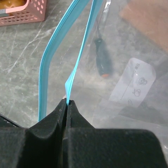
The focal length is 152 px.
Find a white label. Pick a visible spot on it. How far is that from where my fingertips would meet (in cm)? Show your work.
Where the fingertips would meet: pixel (67, 102), depth ≈ 14.9 cm
White label: pixel (132, 82), depth ≈ 31.5 cm
Forward = object depth − fingertip depth = 31.5 − 14.9 = 16.6 cm
Right of the fingertips ≈ 12.9 cm
Down from the fingertips ≈ -2.1 cm
Total distance = √(forward² + right² + down²) = √(16.6² + 12.9² + (-2.1)²) = 21.1 cm
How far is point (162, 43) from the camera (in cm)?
29.2
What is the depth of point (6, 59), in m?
0.450
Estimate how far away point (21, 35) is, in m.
0.439
